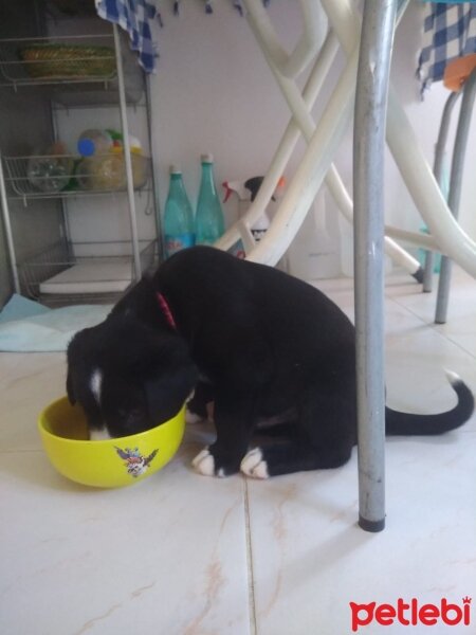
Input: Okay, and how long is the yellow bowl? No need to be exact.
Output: 13 centimeters
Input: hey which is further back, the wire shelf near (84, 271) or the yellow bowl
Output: the wire shelf
